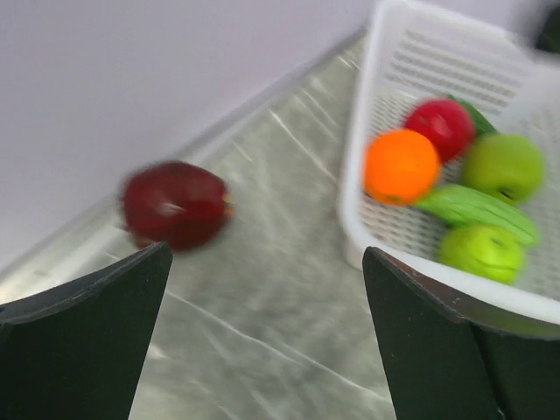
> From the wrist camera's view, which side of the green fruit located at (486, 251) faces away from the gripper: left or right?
right
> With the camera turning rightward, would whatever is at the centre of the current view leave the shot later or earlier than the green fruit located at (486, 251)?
earlier
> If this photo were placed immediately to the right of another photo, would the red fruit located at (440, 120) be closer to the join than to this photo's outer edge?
no
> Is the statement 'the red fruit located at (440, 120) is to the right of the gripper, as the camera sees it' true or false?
true
